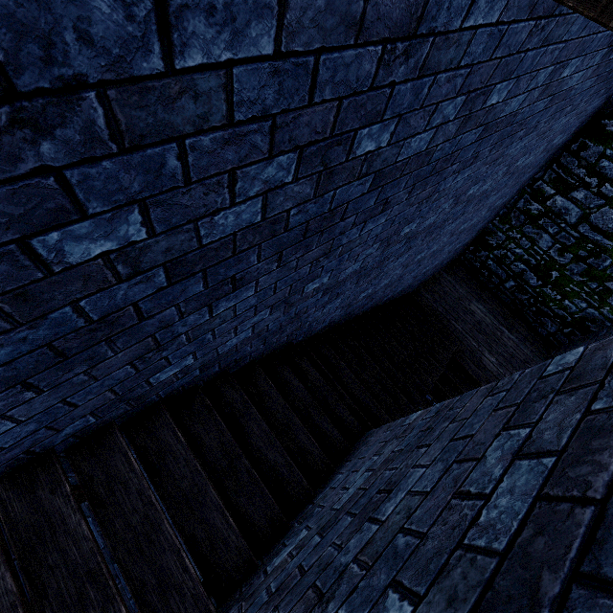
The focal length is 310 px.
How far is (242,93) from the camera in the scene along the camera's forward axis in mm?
1042

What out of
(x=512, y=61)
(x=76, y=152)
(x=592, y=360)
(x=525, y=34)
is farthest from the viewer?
(x=512, y=61)

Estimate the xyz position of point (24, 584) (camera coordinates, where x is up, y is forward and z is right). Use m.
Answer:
(-1.91, 2.11, -1.94)

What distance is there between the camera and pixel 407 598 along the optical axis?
0.88 metres

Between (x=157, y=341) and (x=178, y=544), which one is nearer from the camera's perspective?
(x=157, y=341)

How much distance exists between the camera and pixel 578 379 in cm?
122

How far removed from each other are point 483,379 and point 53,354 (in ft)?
30.3

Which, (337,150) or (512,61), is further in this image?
(512,61)

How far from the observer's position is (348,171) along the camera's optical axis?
6.08ft

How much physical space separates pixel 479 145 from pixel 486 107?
659 millimetres

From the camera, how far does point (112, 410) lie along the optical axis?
7.32 feet

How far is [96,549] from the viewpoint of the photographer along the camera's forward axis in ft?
6.07

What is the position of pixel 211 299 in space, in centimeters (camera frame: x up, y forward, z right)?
(5, 194, -60)

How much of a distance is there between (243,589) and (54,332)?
2.05m

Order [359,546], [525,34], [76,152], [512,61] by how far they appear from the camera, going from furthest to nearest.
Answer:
[512,61], [525,34], [359,546], [76,152]

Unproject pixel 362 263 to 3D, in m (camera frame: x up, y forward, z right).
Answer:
(0.50, 3.57, 0.65)

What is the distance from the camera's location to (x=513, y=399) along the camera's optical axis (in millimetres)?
1500

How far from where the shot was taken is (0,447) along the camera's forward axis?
1.68 m

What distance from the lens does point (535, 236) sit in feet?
27.2

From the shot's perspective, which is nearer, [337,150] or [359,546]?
[359,546]

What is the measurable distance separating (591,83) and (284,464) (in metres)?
6.22

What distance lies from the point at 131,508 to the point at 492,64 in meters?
3.84

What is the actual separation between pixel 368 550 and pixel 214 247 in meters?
1.54
